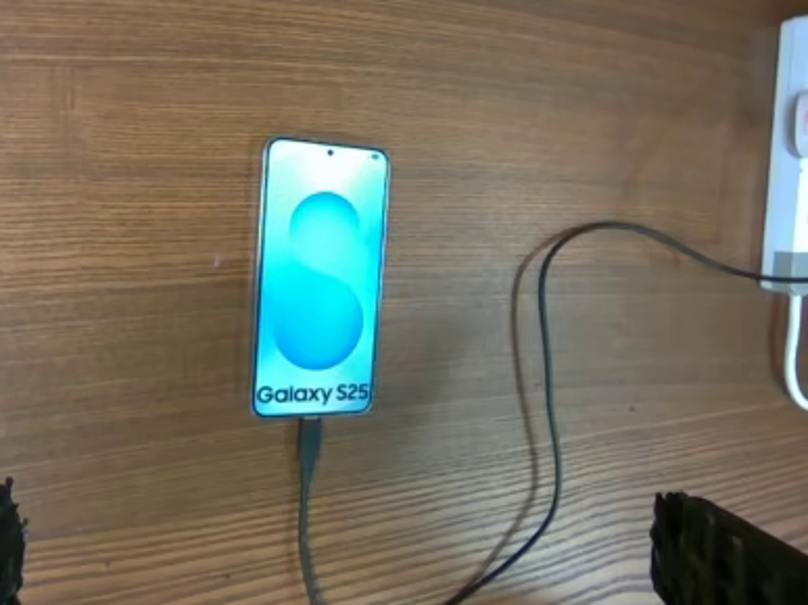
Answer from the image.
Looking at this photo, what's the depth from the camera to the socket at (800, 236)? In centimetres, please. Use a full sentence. Measured from the camera, the socket at (800, 236) is 50.1 cm away.
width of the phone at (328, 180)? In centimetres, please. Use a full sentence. The span of the phone at (328, 180) from edge to edge is 6.9 cm.
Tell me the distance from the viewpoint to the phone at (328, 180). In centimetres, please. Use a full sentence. The phone at (328, 180) sits 35.6 cm from the camera.
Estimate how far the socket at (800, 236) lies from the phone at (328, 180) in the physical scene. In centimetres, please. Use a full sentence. The distance separating the phone at (328, 180) and the socket at (800, 236) is roughly 37.7 cm.
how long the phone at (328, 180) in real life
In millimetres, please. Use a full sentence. Along its longest axis, the phone at (328, 180) measures 143 mm.
